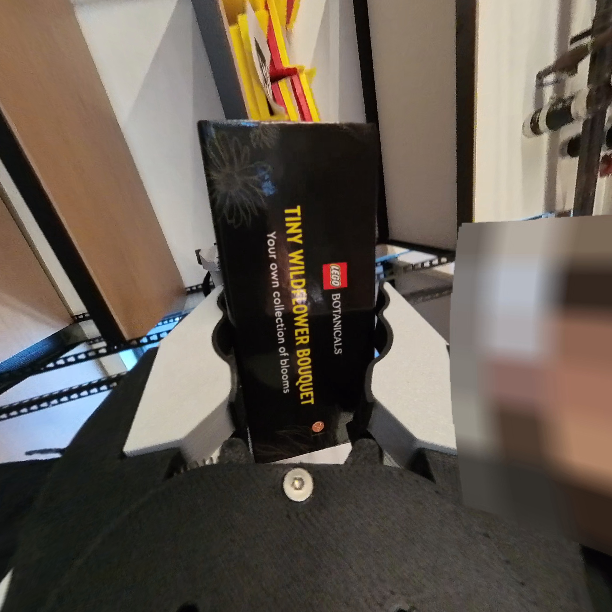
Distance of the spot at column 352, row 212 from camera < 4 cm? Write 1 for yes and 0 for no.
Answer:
0
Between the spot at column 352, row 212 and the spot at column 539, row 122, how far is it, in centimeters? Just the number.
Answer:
185.9
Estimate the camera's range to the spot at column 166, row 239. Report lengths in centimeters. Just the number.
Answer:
125.1
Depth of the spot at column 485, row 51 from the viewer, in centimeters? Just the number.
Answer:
121.2
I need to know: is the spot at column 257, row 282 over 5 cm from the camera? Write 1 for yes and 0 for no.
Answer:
1
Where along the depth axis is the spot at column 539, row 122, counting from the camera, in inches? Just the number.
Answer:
50.0
